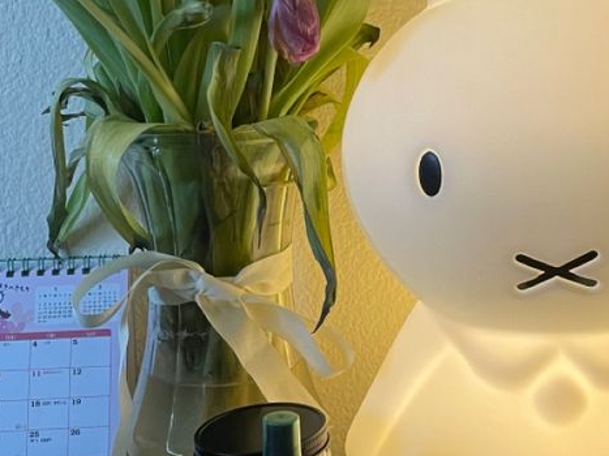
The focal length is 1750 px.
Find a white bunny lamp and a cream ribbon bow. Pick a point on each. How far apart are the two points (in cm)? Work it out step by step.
White bunny lamp: at (554, 209), depth ≈ 81.8 cm
Cream ribbon bow: at (224, 314), depth ≈ 91.1 cm
Gap in the image plane ≈ 17.4 cm
Depth gap = 91.1 − 81.8 = 9.3 cm
Total distance = √(gap in the image plane² + depth gap²) = √(17.4² + 9.3²) = 19.7 cm
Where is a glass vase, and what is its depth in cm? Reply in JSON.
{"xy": [183, 335], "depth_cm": 94.3}
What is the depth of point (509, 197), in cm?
81.9
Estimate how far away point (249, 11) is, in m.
0.887
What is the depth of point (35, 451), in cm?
99.9
